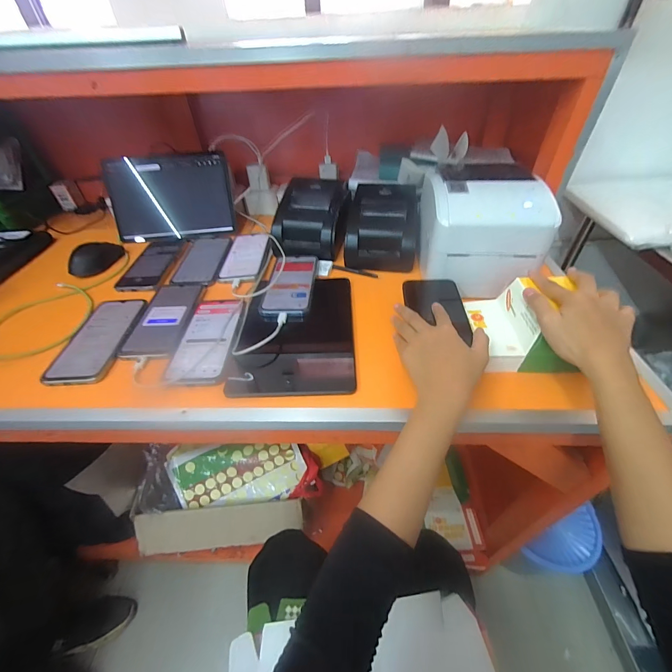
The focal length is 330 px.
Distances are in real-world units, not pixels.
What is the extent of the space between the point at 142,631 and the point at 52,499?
1.537 feet

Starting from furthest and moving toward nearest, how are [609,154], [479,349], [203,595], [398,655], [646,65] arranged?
1. [203,595]
2. [609,154]
3. [646,65]
4. [398,655]
5. [479,349]

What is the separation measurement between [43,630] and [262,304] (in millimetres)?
1027

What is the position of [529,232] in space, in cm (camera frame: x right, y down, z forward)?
(26.7, -14.3, 45.0)

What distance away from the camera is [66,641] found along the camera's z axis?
80.9cm

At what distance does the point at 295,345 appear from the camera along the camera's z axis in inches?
25.57

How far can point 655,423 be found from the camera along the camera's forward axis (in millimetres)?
297

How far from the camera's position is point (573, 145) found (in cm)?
51.9

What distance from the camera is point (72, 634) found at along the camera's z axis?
0.819 metres

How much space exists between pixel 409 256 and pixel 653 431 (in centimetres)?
39.4

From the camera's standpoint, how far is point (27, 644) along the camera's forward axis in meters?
0.779

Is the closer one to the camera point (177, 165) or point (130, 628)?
point (177, 165)

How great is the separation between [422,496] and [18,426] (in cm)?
49.1

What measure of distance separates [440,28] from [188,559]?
1.376 m

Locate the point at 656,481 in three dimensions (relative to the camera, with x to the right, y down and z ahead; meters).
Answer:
(0.269, 0.122, 0.273)

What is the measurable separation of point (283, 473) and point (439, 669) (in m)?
0.493

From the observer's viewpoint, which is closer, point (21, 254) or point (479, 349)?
point (479, 349)

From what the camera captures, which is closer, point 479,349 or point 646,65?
point 479,349

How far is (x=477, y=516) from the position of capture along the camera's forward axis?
887 millimetres

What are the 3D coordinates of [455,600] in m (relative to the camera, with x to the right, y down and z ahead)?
(0.163, 0.360, 0.442)

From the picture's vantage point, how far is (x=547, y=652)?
0.832 m

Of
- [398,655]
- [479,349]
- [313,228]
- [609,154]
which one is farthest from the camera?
[609,154]

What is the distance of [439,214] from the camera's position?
0.464 meters
